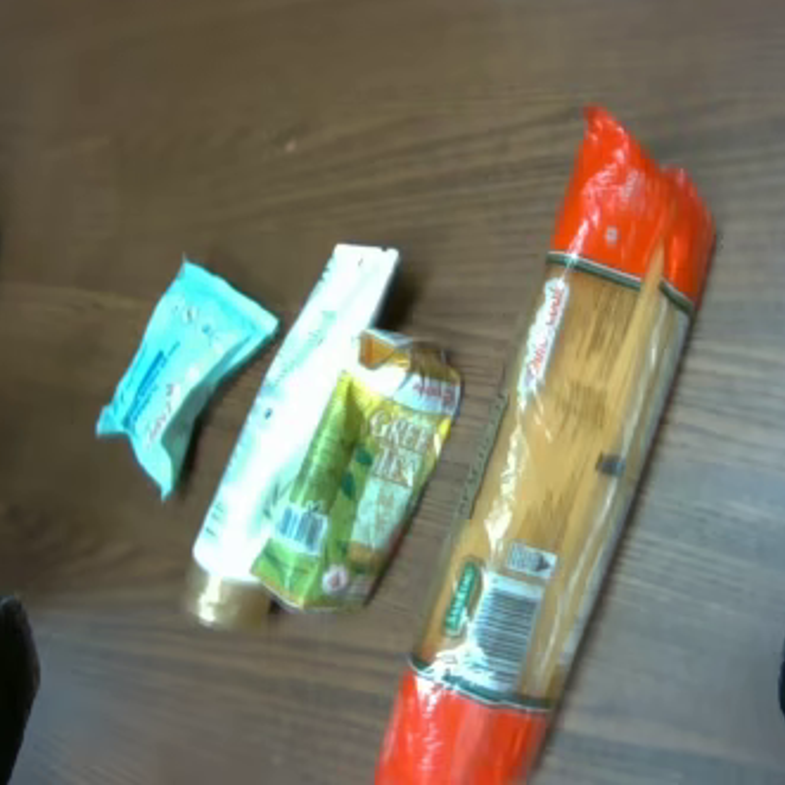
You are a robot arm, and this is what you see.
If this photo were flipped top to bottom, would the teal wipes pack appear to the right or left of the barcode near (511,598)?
left
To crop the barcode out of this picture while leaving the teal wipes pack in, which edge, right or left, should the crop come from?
right
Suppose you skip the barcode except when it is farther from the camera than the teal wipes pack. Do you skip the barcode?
yes
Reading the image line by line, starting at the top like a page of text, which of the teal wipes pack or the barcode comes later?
the barcode
